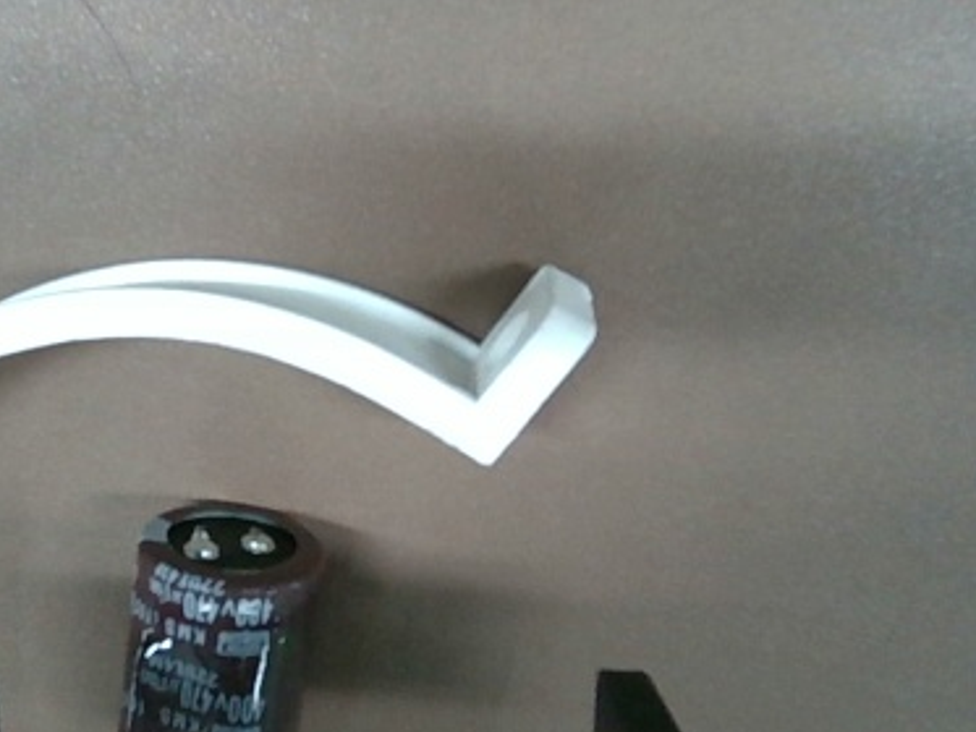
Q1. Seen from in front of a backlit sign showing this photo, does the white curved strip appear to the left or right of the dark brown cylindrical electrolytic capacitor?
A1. right

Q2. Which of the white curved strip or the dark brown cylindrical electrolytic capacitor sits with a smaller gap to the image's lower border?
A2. the dark brown cylindrical electrolytic capacitor

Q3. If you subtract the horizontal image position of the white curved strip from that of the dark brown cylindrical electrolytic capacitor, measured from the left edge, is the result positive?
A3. no

